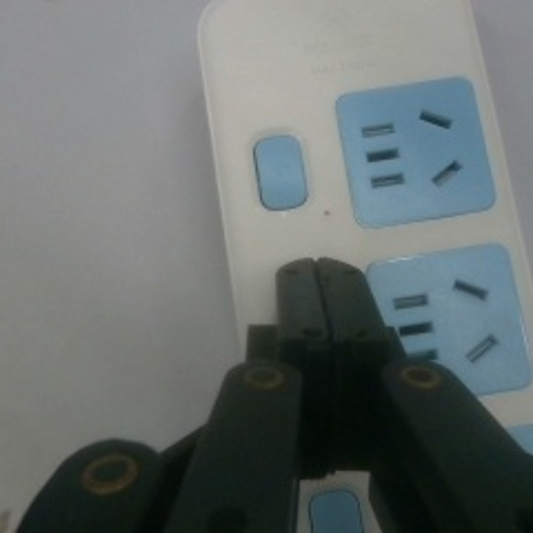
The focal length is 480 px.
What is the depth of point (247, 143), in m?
0.118
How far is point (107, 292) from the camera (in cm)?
14.4
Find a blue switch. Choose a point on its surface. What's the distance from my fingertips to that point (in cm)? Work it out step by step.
Where the fingertips would meet: at (310, 294), depth ~ 11.2 cm
Blue switch: at (276, 172), depth ~ 11.7 cm
Forward = object depth - fingertip depth = 11.7 - 11.2 = 0.5 cm
Right of the fingertips ~ -0.8 cm
Down from the fingertips ~ -2.9 cm
Distance = sqrt(forward**2 + right**2 + down**2) = sqrt(0.5**2 + (-0.8)**2 + (-2.9)**2) = 3.0 cm
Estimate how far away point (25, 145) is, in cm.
14.9
